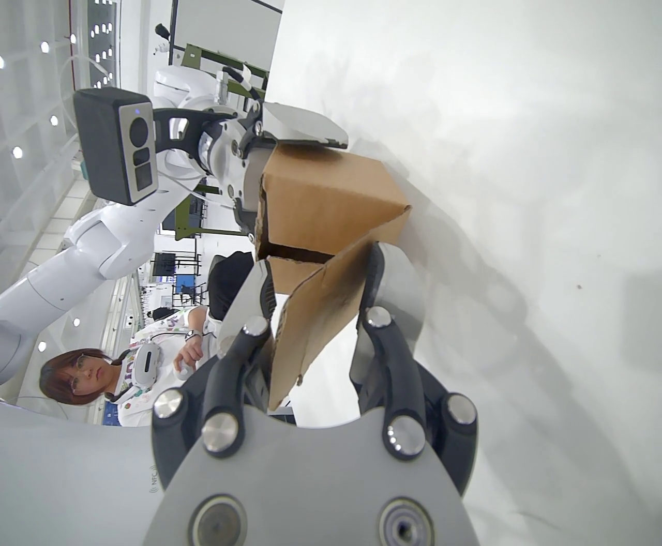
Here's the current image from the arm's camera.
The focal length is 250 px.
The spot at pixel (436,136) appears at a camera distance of 155 millimeters.
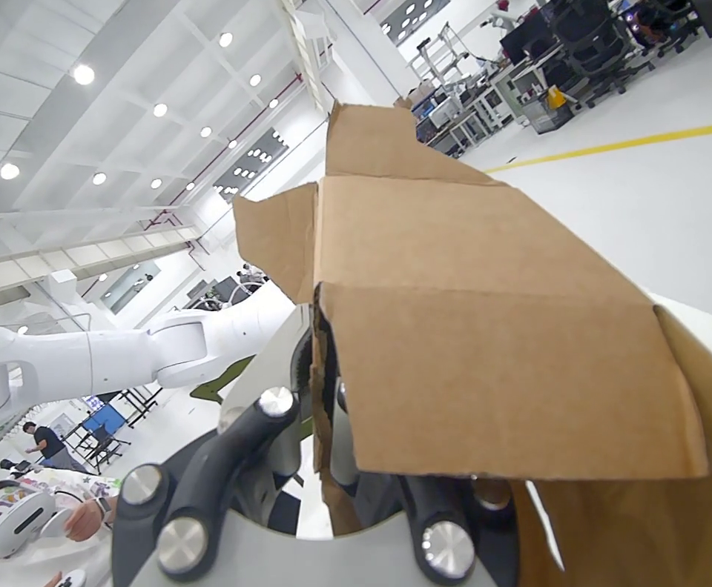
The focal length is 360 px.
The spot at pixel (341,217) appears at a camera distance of 103 millimeters.
